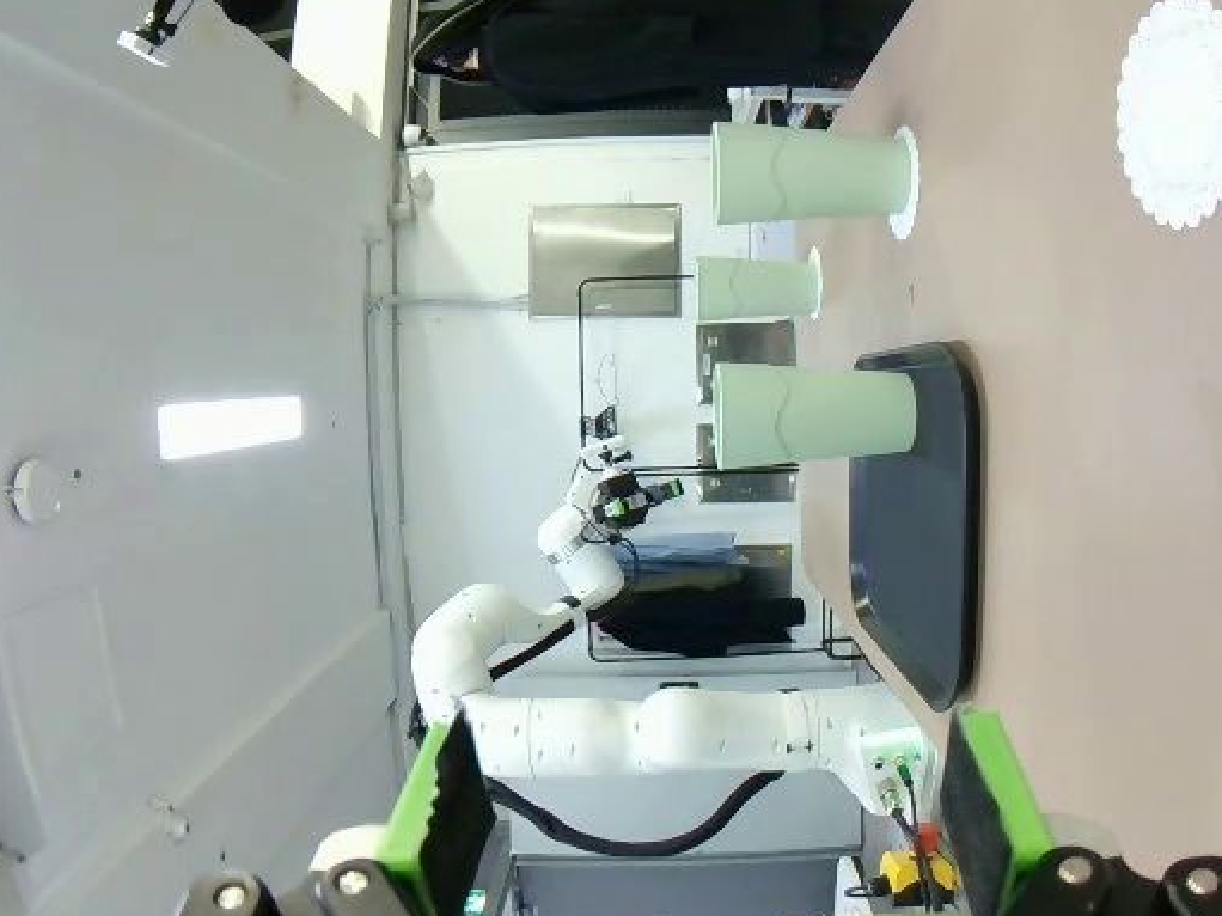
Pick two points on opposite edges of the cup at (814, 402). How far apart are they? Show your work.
Actual size: about 6.9 cm
Opposite edges: (814, 369), (814, 458)
Size in the image = 458 - 369 = 89 px
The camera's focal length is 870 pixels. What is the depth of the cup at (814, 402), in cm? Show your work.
Distance from the camera = focal length * actual size / size in the image = 870 * 6.9 / 89 = 67.4 cm
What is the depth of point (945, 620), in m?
0.603
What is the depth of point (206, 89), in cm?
227.7
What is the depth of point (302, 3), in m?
3.487
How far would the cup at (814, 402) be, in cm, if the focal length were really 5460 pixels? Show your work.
Distance from the camera = focal length * actual size / size in the image = 5460 * 6.9 / 89 = 423.3 cm
